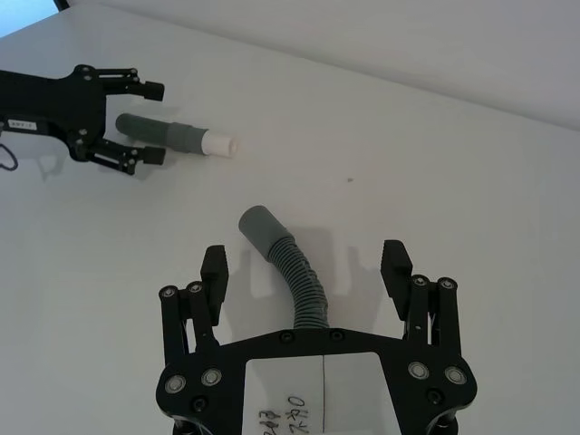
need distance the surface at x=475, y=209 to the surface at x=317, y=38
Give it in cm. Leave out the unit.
27.8
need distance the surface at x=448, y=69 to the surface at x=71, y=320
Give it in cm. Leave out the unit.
42.7
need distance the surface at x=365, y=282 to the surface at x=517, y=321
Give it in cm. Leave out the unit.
10.3
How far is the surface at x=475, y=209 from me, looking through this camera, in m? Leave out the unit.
0.287
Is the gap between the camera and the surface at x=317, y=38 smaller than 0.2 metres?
no
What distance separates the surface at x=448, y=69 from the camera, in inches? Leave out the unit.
14.7
